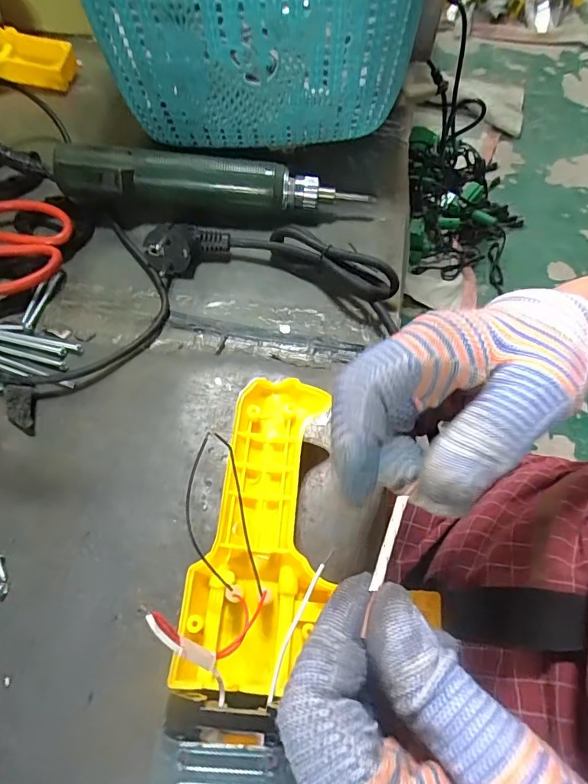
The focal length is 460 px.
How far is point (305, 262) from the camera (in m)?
0.33
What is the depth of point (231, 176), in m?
0.36
